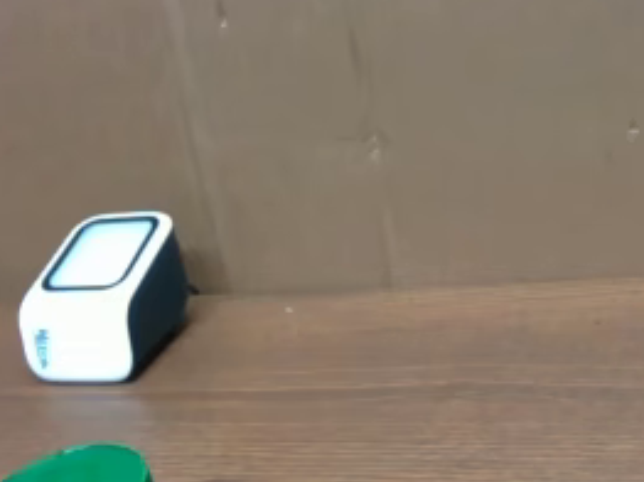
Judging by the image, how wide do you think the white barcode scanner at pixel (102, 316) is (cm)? 11.5 centimeters
